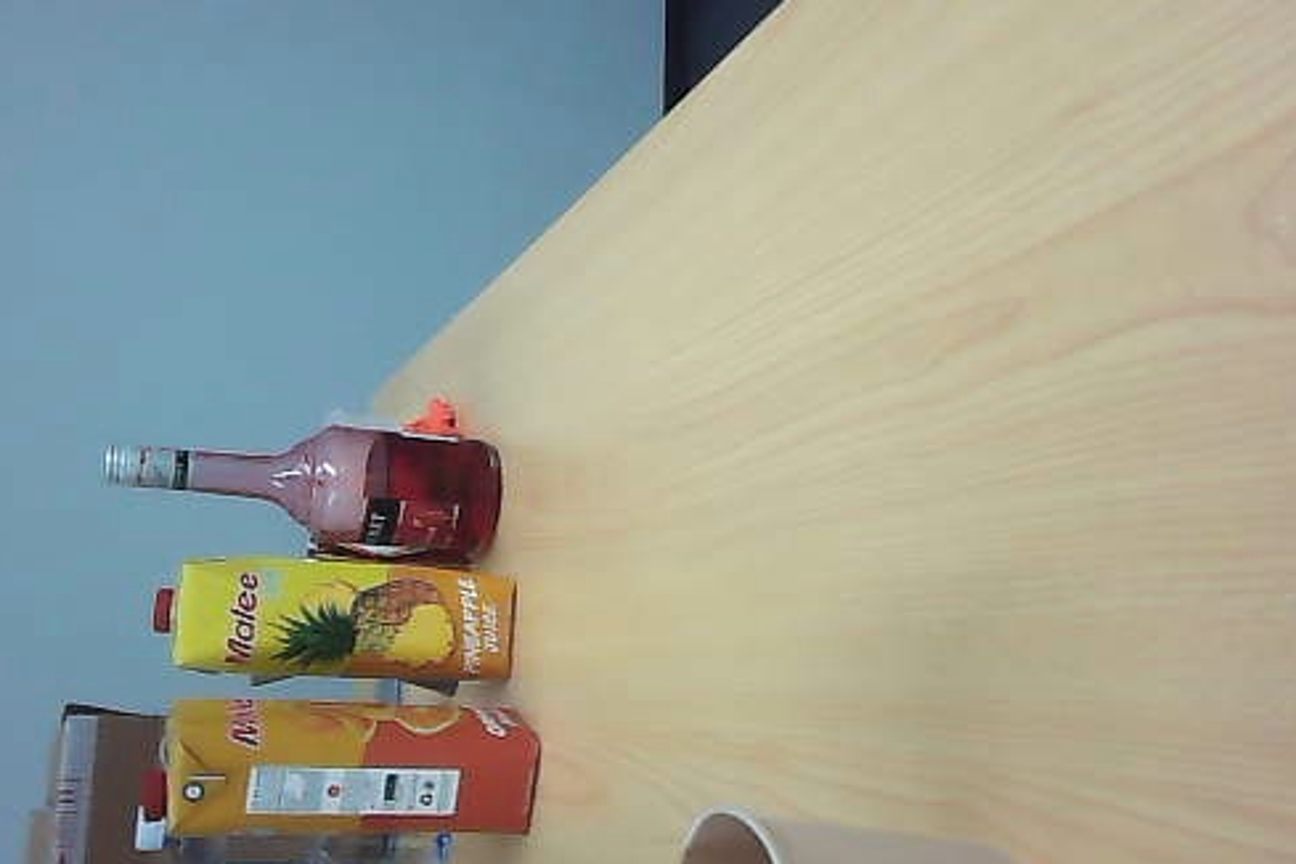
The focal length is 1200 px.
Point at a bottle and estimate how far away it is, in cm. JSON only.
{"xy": [385, 494], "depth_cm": 88.5}
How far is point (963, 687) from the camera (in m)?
0.407
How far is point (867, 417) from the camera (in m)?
0.473
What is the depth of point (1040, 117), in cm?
39.6
